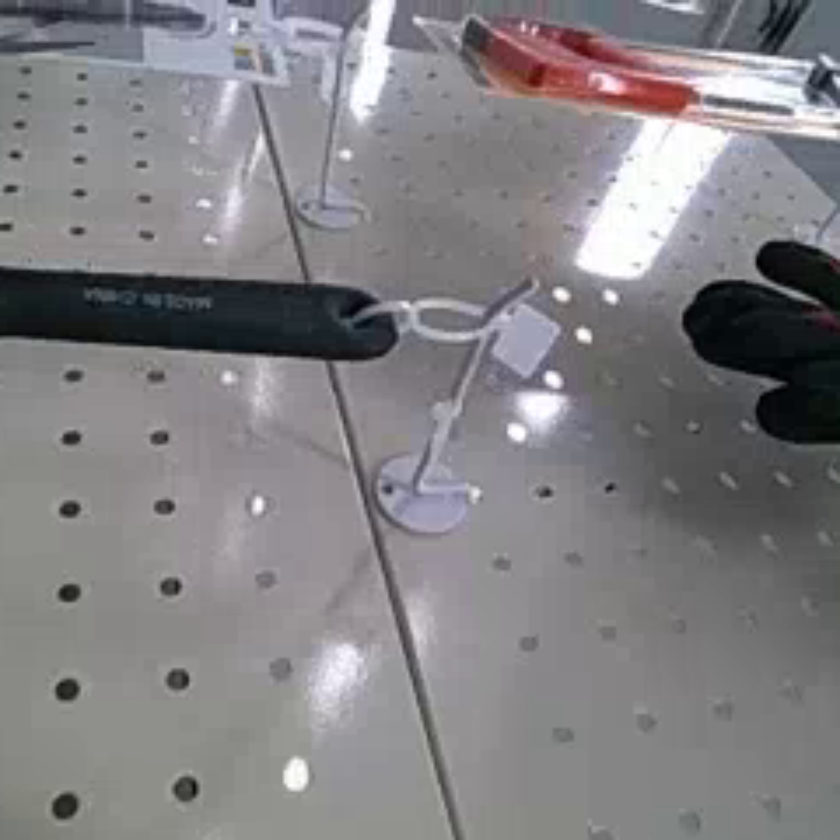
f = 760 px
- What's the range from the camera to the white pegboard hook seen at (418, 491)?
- 26.5 cm.
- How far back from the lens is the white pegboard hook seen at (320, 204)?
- 37.6 cm.
